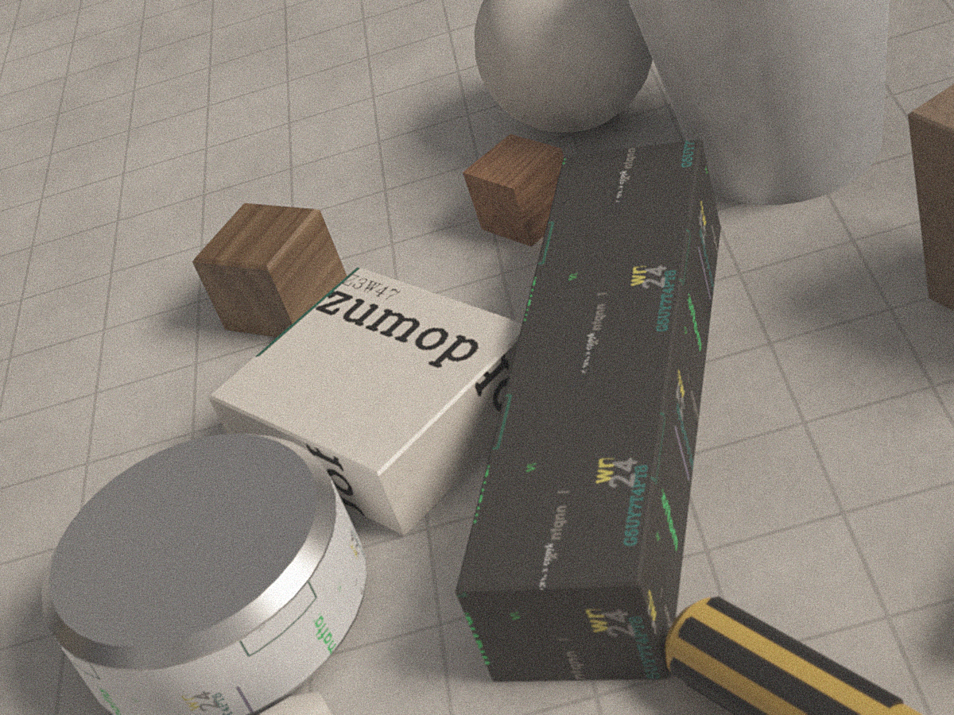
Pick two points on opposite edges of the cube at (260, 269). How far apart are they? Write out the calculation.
Actual span ≈ 5.0 cm
Opposite edges: (215, 309), (322, 216)
Span in the image = √((322 − 215)² + (309 − 216)²) = 142 px
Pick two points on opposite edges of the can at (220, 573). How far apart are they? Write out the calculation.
Actual span ≈ 8.2 cm
Opposite edges: (76, 669), (338, 495)
Span in the image = √((338 − 76)² + (669 − 495)²) = 315 px
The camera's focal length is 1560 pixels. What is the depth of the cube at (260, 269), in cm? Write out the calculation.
Distance = focal length × actual span / span in the image = 1560 × 5.0 / 142 = 54.9 cm
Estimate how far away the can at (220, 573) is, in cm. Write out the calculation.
Distance = focal length × actual span / span in the image = 1560 × 8.2 / 315 = 40.6 cm
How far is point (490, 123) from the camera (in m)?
0.612
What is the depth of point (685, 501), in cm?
42.5
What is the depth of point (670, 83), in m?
0.508
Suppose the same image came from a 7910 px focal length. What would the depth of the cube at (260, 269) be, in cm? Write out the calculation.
Distance = focal length × actual span / span in the image = 7910 × 5.0 / 142 = 278.5 cm
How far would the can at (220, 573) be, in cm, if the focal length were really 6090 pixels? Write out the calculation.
Distance = focal length × actual span / span in the image = 6090 × 8.2 / 315 = 158.5 cm
